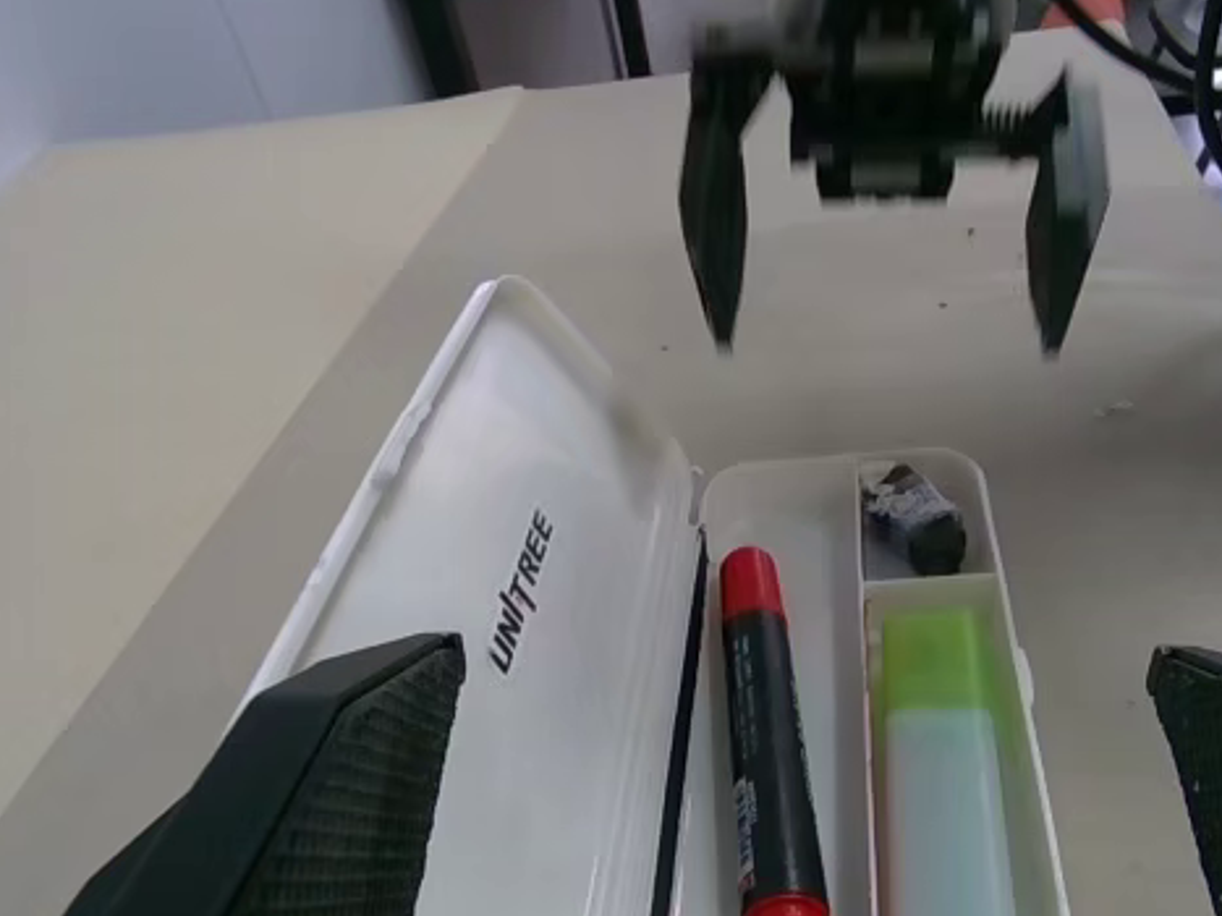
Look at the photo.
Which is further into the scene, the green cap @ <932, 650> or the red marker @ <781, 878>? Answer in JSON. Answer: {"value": "green cap"}
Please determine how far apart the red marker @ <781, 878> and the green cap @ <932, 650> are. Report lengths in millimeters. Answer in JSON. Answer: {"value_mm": 77}
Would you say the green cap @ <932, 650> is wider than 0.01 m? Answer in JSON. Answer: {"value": true}
